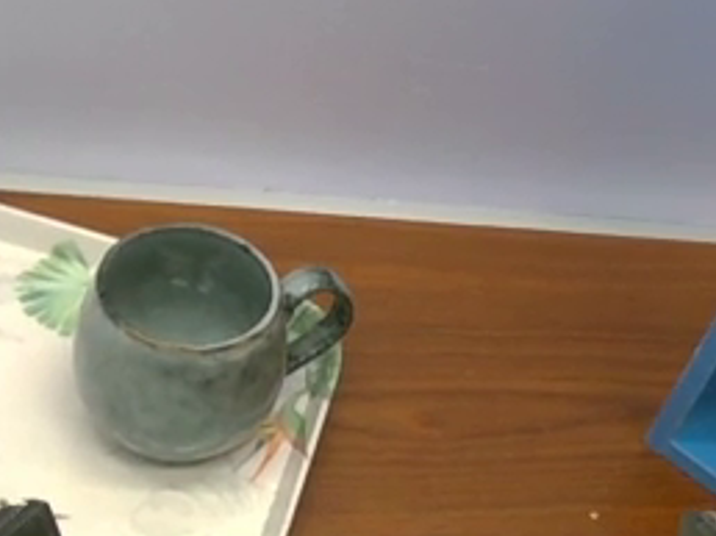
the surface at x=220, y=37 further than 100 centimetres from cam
no
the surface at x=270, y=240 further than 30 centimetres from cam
yes
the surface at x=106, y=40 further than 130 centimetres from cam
no
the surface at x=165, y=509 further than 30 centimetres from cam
yes
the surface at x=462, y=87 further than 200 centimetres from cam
no
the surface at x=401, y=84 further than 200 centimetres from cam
no
